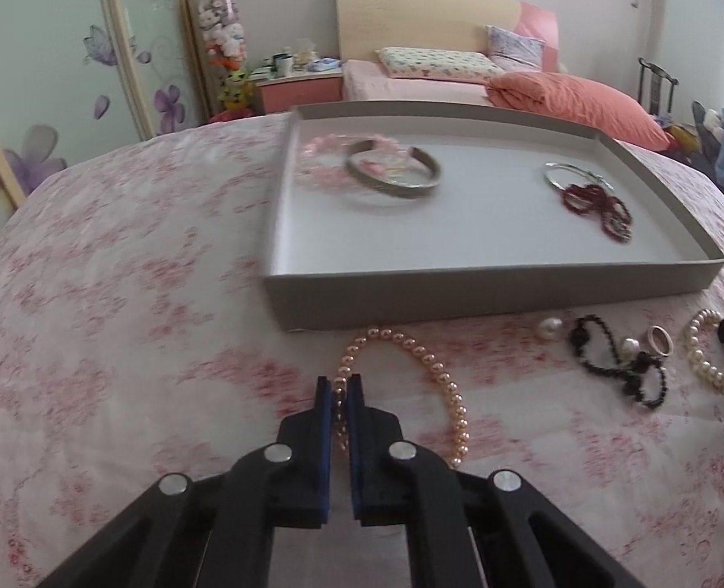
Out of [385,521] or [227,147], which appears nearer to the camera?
[385,521]

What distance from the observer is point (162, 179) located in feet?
0.814

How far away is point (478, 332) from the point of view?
0.479 feet

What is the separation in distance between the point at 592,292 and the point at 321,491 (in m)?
0.155

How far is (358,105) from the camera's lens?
0.258 m

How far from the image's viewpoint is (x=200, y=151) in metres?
0.279

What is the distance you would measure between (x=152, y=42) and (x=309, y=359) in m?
1.770

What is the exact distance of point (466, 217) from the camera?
0.198m

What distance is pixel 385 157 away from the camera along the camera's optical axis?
0.754ft

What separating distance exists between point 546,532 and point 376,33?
218.7 centimetres

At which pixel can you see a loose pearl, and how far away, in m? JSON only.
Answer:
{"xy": [552, 327], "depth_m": 0.138}

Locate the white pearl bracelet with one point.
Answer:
[709, 353]

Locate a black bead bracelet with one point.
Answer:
[615, 369]

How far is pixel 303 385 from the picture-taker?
13.0 cm

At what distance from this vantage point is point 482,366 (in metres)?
0.135

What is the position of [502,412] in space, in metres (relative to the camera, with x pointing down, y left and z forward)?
(0.047, -0.057, 0.121)

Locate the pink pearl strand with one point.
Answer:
(412, 375)

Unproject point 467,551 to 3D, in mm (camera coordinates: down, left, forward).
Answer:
(42, -18, 42)

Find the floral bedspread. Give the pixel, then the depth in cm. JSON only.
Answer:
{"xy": [92, 358], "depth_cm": 13.2}

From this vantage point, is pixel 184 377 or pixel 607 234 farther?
pixel 607 234

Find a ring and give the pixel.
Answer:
(660, 339)

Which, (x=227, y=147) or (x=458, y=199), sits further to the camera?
(x=227, y=147)
